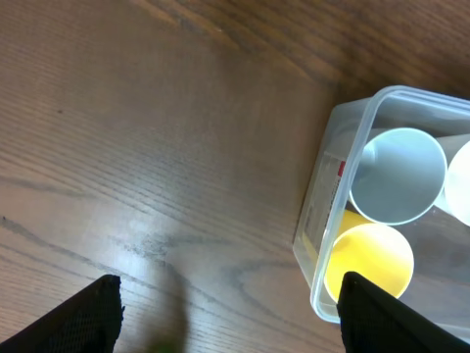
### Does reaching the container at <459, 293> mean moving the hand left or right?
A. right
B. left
A

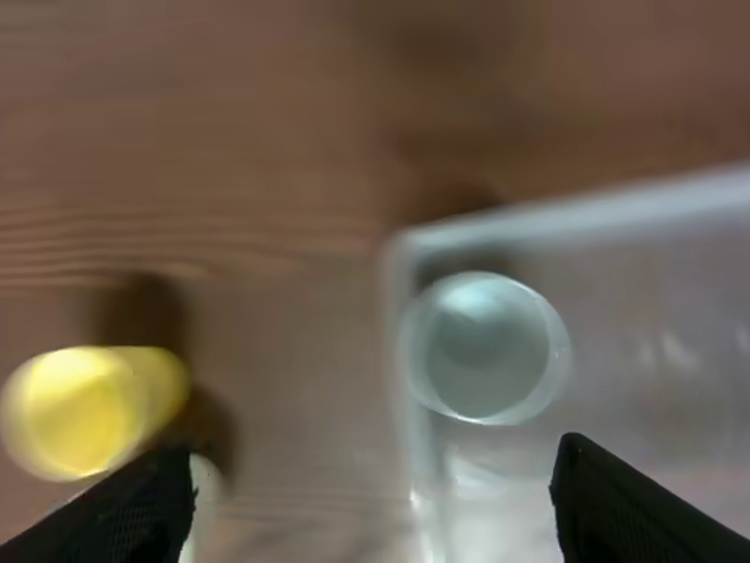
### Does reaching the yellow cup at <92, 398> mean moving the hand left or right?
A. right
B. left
B

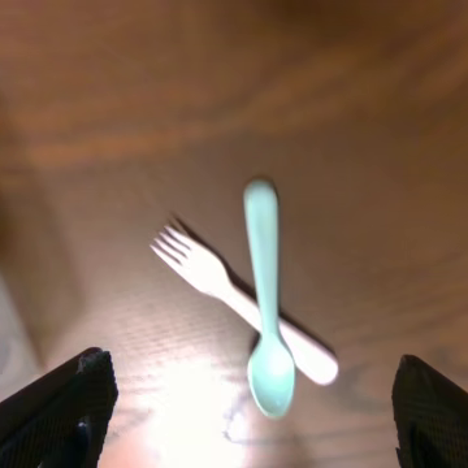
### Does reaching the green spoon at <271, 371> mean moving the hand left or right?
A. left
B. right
B

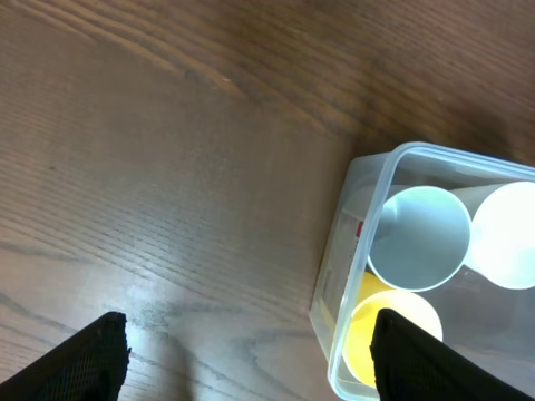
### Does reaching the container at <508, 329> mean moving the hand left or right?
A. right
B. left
A

